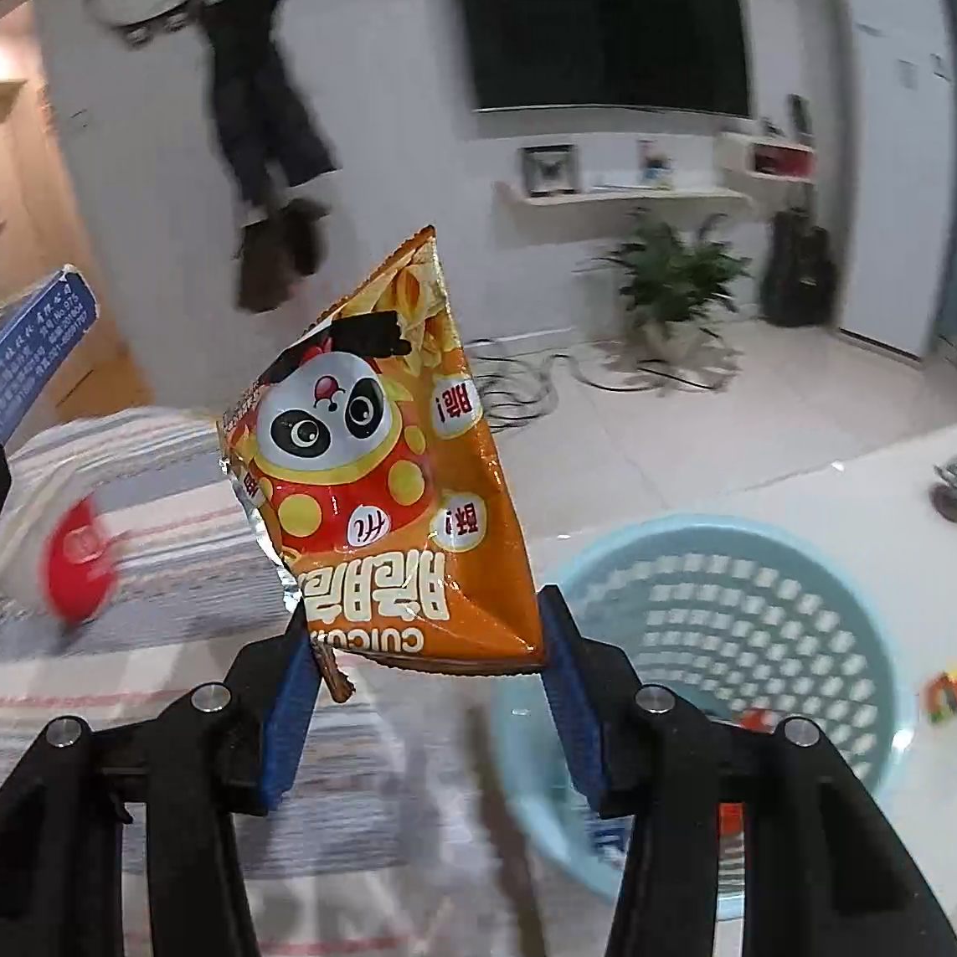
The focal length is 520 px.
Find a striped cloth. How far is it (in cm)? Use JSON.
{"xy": [170, 536], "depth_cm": 30.2}
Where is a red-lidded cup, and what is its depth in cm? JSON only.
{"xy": [78, 561], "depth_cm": 24.5}
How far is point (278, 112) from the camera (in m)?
0.931
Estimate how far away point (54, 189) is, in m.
2.203
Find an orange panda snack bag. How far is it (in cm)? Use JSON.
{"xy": [388, 469], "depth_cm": 10.6}
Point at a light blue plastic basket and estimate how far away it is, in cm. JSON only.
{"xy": [848, 603], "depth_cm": 26.4}
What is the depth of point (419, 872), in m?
0.153
